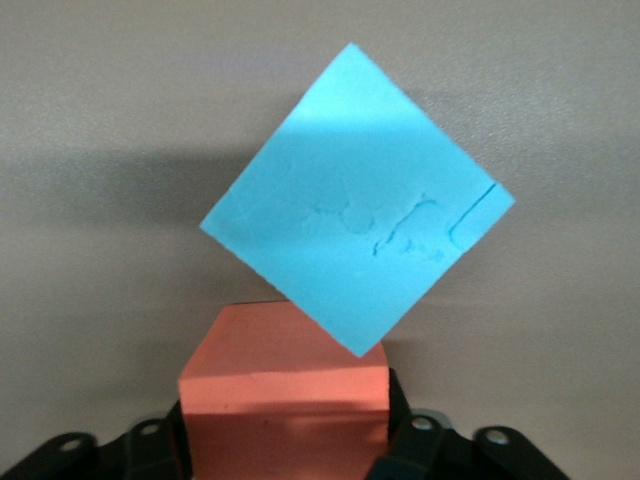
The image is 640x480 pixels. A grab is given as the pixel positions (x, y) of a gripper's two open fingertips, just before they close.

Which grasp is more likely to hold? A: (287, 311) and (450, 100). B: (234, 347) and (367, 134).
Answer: A

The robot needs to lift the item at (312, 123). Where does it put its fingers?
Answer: [[257, 287], [427, 79]]

